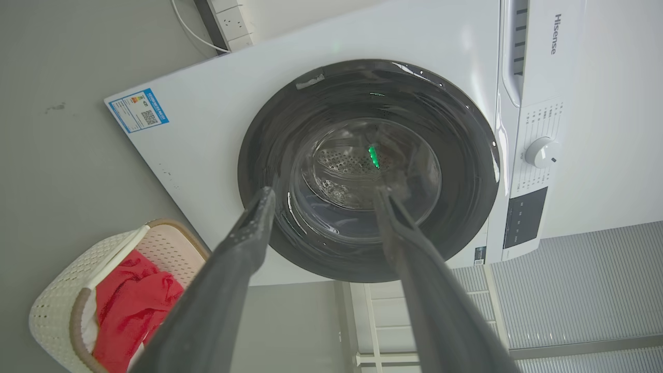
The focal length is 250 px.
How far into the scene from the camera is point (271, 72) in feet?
1.38

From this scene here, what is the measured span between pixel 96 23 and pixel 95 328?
0.62m

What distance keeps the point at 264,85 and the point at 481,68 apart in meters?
0.35

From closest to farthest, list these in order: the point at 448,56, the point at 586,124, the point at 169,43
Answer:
the point at 448,56 < the point at 586,124 < the point at 169,43

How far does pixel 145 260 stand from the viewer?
19.68 inches

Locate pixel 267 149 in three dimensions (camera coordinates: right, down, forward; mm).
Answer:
(-117, -53, 474)

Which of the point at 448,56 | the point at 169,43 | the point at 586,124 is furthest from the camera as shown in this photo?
the point at 169,43

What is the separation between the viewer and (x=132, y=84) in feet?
1.97

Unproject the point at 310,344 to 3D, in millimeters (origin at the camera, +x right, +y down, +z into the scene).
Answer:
(-98, 807, 1214)

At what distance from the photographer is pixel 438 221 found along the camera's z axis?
526 millimetres

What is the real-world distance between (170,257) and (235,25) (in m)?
0.82

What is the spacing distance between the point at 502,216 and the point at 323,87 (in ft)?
1.67

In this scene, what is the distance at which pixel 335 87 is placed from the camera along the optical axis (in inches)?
15.80

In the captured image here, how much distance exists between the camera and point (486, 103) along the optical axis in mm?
418

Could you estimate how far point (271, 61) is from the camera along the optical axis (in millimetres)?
411

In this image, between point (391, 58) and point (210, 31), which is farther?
point (210, 31)

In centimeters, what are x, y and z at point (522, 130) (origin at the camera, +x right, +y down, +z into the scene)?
(36.1, -8.9, 46.9)

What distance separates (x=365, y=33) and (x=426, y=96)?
0.13 m

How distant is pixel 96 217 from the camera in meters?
0.47

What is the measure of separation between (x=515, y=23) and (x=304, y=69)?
321 millimetres

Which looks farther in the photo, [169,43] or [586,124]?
[169,43]

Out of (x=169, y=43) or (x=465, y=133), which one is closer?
(x=465, y=133)

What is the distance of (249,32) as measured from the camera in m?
0.93
